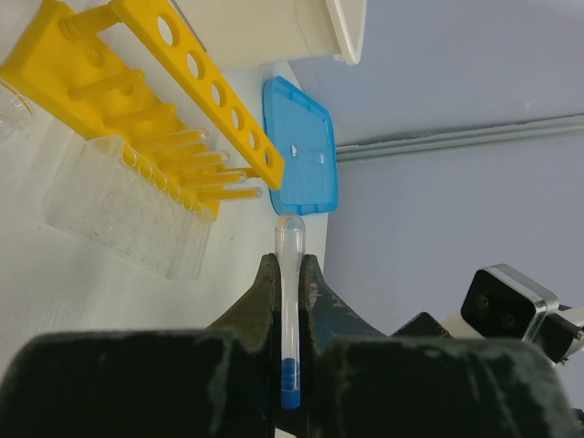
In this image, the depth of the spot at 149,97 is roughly 0.328m.
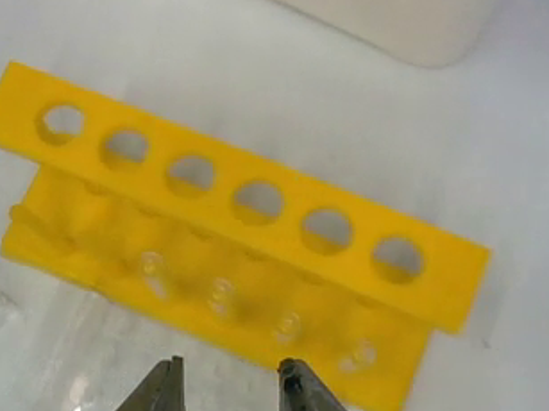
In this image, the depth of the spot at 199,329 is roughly 0.358m.
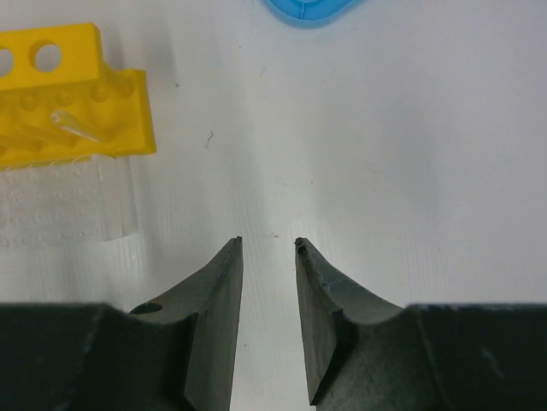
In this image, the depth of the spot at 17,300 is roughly 0.312m.
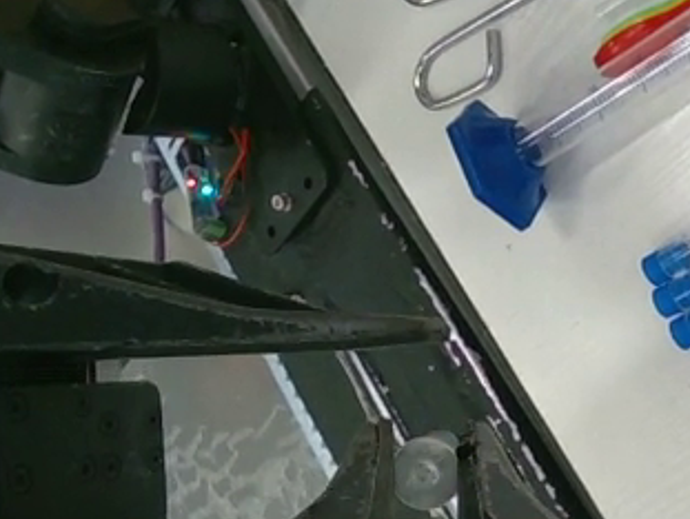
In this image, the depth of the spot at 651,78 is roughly 0.326m.
